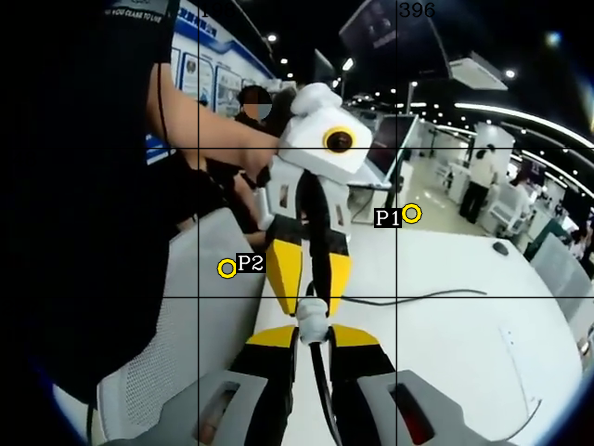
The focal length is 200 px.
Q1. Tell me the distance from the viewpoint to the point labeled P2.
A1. 33.1 centimetres

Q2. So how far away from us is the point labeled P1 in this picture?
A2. 267.3 centimetres

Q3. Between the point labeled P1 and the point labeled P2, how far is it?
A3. 293.8 centimetres

